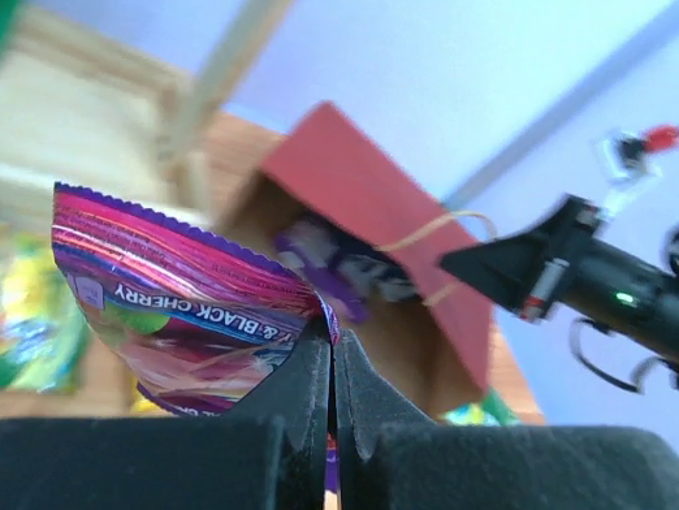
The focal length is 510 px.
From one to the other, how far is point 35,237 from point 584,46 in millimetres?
822

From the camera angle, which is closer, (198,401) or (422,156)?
(198,401)

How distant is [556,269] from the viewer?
362 millimetres

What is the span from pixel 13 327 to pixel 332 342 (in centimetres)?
28.8

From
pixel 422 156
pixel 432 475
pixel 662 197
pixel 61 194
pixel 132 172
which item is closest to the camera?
pixel 432 475

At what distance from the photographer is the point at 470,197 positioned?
101.1 cm

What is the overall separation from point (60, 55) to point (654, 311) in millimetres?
583

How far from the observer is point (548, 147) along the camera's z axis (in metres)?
0.908

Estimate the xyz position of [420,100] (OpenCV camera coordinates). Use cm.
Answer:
(12.8, -24.2, 80.8)

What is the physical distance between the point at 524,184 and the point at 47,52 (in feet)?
2.501

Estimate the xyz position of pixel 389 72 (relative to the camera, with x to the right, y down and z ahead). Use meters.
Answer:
(0.073, -0.265, 0.748)

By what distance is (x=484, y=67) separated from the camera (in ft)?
2.598

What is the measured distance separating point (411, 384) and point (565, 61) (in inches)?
23.53

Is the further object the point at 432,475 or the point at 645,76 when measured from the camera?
the point at 645,76

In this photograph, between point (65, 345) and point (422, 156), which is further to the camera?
point (422, 156)

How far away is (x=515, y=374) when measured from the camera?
755 mm

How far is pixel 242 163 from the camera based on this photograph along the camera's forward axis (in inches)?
25.06

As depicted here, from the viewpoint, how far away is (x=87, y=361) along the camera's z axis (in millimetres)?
368

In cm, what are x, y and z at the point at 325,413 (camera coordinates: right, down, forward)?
(-0.2, 2.7, 8.7)

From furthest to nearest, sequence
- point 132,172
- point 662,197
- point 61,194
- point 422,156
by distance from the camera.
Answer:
point 422,156
point 662,197
point 132,172
point 61,194

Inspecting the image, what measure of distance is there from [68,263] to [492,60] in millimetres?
775

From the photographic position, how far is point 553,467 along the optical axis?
0.032m

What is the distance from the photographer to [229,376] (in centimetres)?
15.5
